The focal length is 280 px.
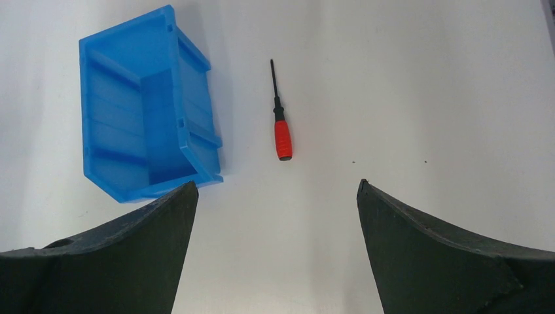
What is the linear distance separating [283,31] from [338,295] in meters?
0.398

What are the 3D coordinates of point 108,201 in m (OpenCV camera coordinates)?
(-0.289, 0.075, 0.474)

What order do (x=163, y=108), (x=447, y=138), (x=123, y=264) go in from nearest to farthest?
(x=123, y=264) → (x=447, y=138) → (x=163, y=108)

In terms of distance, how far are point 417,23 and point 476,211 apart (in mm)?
271

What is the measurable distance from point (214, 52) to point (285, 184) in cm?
25.6

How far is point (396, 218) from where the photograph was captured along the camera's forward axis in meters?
0.101

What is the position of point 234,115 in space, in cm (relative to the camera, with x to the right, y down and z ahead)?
(-7.1, -6.6, 44.6)

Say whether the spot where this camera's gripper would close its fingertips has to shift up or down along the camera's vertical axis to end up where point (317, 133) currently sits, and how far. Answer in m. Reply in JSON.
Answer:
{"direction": "up", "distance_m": 0.051}

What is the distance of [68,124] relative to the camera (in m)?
0.527

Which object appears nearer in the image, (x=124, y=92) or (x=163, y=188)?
(x=163, y=188)

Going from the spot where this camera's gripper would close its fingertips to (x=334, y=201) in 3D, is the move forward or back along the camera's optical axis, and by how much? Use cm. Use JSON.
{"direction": "forward", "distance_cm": 23.8}

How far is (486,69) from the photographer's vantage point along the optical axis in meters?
0.370

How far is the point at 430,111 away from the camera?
0.378 m

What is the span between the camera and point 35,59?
580 mm

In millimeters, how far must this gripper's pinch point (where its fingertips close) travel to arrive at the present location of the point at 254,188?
272

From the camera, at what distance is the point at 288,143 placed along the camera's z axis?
0.398 m

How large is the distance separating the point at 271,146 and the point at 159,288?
1.073 ft

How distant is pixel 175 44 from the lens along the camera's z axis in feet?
1.198

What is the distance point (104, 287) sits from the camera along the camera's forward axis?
7.0 centimetres

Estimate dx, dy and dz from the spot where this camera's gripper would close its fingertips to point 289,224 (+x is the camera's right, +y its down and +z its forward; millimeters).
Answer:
(15, 78, 247)

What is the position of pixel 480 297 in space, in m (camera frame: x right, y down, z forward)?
(0.044, 0.031, 0.061)

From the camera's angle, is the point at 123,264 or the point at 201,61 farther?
the point at 201,61

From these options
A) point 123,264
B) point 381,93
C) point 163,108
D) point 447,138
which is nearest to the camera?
point 123,264

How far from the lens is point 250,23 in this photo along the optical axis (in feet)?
1.539

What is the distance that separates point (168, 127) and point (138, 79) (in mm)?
112

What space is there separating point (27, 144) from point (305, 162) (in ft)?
1.789

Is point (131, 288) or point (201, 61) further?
point (201, 61)
